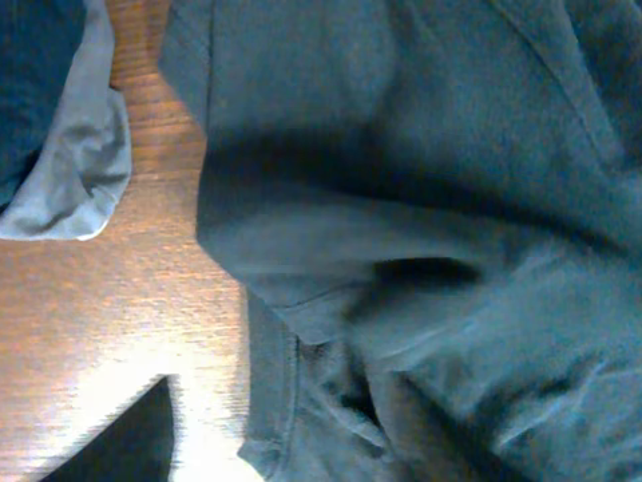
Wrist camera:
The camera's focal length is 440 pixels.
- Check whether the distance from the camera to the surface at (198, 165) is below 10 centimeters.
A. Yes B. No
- B
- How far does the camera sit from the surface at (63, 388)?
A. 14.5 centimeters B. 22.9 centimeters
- B
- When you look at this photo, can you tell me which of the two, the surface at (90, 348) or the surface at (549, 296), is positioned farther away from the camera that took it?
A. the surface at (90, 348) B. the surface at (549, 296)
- A
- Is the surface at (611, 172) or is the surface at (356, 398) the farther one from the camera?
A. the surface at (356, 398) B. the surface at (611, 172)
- A
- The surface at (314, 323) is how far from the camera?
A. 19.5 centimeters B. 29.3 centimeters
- A
